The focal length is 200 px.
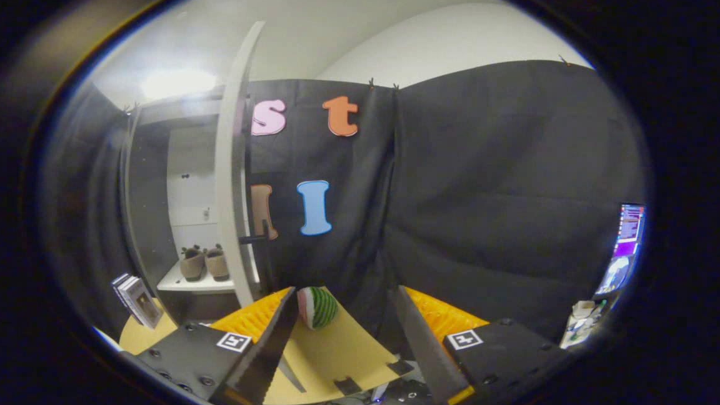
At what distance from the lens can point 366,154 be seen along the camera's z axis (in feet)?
3.059

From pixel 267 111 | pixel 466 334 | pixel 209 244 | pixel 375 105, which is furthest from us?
pixel 375 105

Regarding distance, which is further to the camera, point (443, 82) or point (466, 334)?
point (443, 82)

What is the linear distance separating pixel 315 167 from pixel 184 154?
59.7 cm

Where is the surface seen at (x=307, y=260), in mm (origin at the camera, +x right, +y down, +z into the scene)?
(-256, 325, 947)

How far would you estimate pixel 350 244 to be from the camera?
0.982m

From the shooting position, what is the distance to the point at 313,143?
87.5 centimetres

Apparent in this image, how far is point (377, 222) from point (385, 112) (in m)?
0.632

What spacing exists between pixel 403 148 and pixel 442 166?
25.0cm

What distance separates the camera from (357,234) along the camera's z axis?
0.979m

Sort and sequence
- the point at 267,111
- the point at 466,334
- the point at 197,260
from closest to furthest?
the point at 466,334, the point at 197,260, the point at 267,111

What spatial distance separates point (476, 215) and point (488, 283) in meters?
0.289

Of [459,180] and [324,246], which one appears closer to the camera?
[459,180]

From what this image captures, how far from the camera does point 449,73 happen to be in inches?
28.14

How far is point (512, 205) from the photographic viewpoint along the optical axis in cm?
52.1

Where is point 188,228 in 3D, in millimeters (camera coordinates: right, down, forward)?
(-670, 109, 588)

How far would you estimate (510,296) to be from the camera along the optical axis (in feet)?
1.608

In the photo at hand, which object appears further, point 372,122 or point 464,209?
point 372,122

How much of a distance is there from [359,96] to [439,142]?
1.566 feet

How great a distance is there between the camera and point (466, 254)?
65.7 cm

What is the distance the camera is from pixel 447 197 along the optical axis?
73.1cm

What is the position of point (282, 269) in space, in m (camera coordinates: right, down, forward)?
(-0.377, 0.373, 0.905)

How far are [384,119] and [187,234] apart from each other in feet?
3.494
